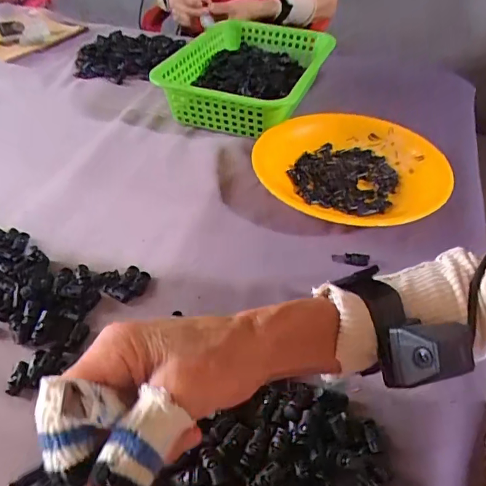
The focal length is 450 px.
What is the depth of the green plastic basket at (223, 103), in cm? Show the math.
Edge pixels: (156, 66), (310, 87)
True size ≈ 25.9 cm
Apparent size = sqrt((310 - 156)^2 + (87 - 66)^2) = 155 px
Distance from the camera = focal length * true size / apparent size = 450 * 25.9 / 155 = 75.2 cm
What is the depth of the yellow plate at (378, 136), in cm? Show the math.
Edge pixels: (252, 150), (453, 189)
True size ≈ 26.9 cm
Apparent size = sqrt((453 - 252)^2 + (189 - 150)^2) = 205 px
Distance from the camera = focal length * true size / apparent size = 450 * 26.9 / 205 = 59.0 cm
